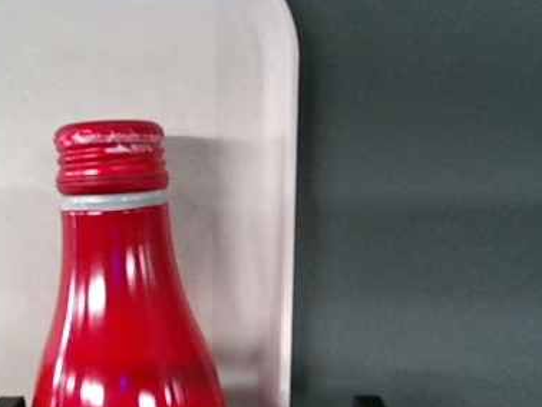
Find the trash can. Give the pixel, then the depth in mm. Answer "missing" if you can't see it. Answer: missing
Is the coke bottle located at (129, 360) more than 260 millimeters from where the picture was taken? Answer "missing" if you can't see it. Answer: No
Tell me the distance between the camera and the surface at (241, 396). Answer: 177 millimeters
